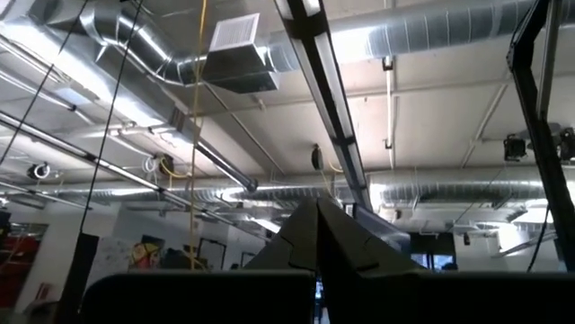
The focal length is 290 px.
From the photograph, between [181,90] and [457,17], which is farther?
[181,90]

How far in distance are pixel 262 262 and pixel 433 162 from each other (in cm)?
338.6

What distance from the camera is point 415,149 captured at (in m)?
2.915

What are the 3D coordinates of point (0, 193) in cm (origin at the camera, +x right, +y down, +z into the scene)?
(-352.2, 35.2, 350.7)

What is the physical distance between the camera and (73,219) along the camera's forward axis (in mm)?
3783

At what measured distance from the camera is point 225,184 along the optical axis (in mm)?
3601

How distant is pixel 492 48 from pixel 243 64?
164.7 centimetres

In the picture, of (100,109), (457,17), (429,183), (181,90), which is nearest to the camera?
(457,17)

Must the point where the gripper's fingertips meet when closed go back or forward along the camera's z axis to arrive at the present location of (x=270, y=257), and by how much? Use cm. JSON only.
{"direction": "back", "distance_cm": 4.5}

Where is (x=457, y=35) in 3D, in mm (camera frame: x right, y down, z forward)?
(811, -625, 1392)

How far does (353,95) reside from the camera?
2343 millimetres

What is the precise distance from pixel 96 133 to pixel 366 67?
2.573 meters

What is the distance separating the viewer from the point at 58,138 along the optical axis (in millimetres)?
2890

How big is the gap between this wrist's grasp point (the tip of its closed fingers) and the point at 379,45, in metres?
1.585

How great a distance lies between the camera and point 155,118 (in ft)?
7.088

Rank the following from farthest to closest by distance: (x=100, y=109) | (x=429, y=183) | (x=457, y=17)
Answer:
(x=429, y=183) → (x=100, y=109) → (x=457, y=17)

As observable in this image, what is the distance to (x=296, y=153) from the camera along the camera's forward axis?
3.204 meters

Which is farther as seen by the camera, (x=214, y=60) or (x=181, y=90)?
(x=181, y=90)

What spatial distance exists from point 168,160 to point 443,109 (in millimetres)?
2837

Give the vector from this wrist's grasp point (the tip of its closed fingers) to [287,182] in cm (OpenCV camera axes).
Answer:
(-4.5, 18.9, 340.4)

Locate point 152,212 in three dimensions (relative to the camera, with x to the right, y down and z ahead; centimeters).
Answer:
(-193.6, 67.3, 407.2)

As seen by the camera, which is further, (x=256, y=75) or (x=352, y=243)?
(x=256, y=75)

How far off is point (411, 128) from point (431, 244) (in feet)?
6.093

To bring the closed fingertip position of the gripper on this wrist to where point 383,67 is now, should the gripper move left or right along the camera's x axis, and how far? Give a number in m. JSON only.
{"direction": "right", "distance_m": 0.648}

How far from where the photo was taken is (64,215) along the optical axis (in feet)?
12.390

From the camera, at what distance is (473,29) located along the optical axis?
1.358m

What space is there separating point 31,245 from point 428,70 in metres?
4.700
